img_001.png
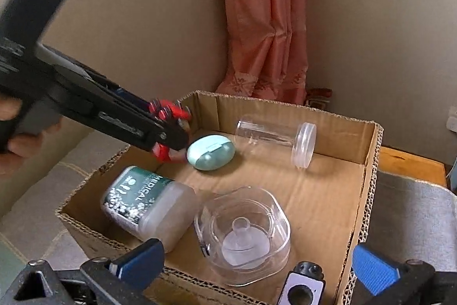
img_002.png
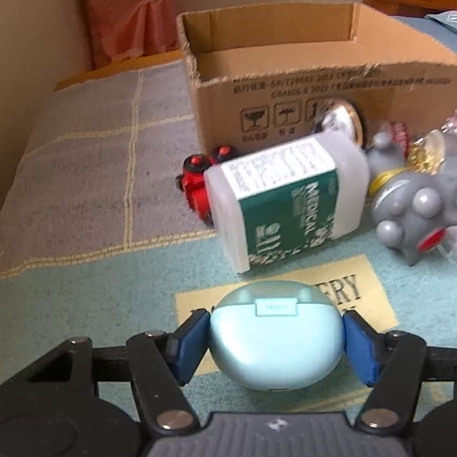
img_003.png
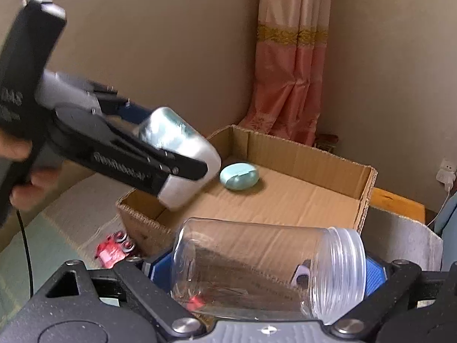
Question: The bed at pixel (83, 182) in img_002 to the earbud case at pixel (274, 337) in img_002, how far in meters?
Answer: 0.22 m

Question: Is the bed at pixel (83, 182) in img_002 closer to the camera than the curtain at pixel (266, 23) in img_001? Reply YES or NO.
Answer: YES

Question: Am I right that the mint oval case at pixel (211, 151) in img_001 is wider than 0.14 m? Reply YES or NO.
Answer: NO

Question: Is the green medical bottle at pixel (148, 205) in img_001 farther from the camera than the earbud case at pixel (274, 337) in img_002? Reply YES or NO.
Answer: YES

